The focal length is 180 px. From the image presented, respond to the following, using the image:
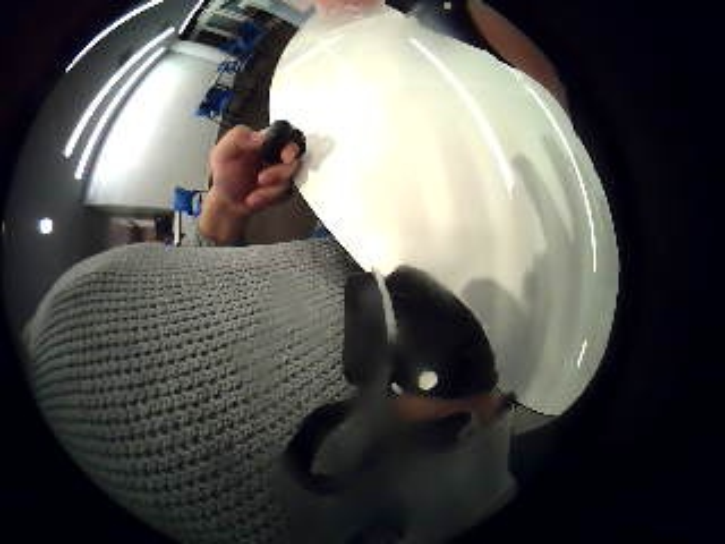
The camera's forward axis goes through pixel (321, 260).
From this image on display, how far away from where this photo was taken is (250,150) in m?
0.162

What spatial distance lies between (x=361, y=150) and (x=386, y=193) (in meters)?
0.045

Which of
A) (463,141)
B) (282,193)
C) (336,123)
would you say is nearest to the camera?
(463,141)

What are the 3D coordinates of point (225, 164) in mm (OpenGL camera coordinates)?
(-108, 108, -166)

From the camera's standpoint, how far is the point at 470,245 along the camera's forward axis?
0.259ft

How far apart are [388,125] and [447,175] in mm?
61

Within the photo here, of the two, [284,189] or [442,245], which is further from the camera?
[284,189]

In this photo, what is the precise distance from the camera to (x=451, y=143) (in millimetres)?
77

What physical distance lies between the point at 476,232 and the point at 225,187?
23.8 cm

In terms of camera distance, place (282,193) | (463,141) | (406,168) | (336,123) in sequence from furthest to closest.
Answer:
1. (282,193)
2. (336,123)
3. (406,168)
4. (463,141)

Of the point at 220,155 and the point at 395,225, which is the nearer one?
the point at 395,225

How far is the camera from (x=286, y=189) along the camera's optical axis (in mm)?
193

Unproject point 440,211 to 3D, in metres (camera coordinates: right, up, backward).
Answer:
(0.070, 0.029, -0.090)

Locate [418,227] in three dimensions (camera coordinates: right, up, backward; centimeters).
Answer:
(6.1, 2.1, -10.2)

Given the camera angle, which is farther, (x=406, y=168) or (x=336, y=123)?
(x=336, y=123)

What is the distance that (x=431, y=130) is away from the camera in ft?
0.277

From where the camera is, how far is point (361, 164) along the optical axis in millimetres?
127

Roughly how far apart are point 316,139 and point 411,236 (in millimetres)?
140

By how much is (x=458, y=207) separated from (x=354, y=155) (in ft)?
0.299

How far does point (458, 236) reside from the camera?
0.084 metres

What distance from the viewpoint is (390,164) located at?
0.360 feet

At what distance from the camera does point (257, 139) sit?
0.505ft
